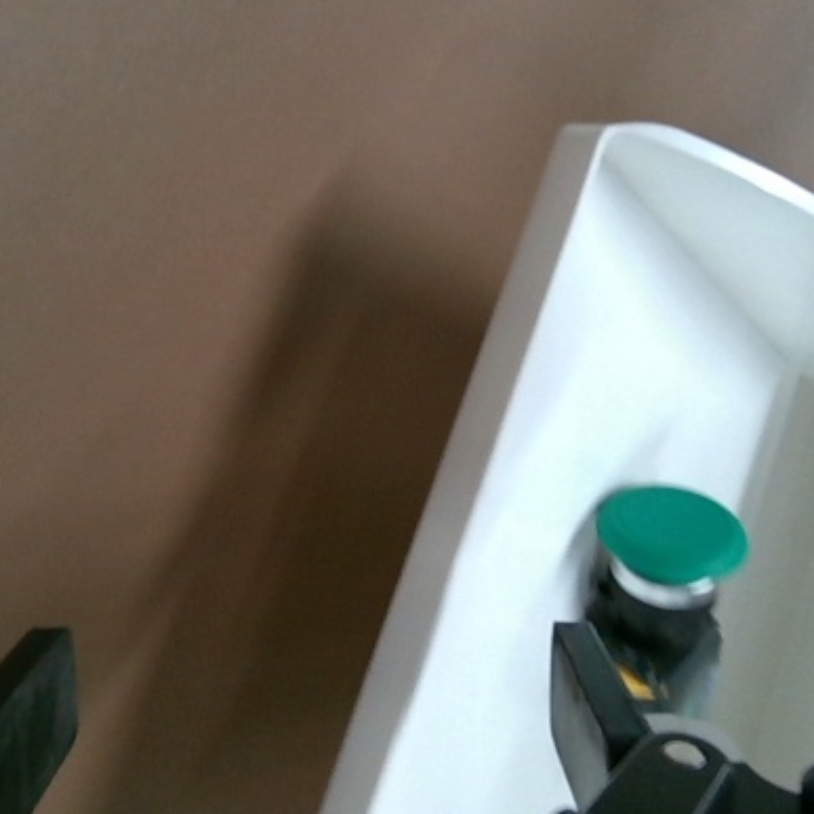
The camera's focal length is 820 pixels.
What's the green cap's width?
39 mm
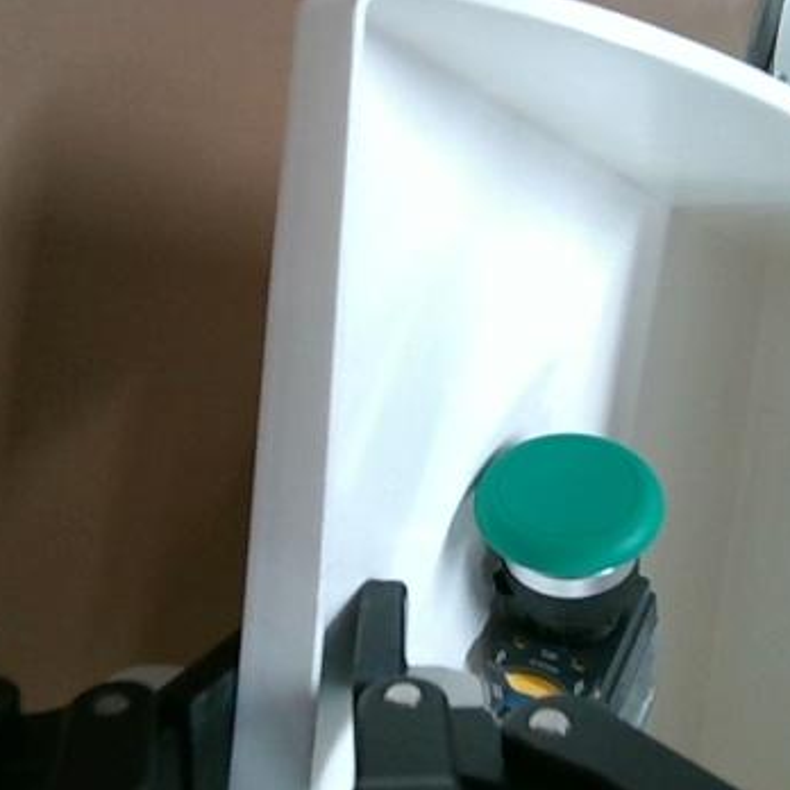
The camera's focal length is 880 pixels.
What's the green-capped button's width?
39 mm
